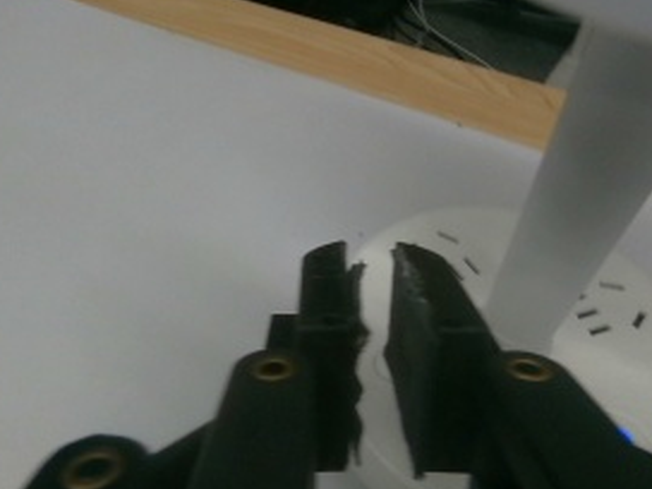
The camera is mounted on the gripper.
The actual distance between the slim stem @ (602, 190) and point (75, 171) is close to 23.4 cm.
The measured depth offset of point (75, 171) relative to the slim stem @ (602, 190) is 14.9 cm.
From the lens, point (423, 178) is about 25.4 cm away.
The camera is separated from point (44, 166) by 25.5 cm.
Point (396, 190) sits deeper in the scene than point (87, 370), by 6.5 cm.
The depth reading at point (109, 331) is 19.4 cm.
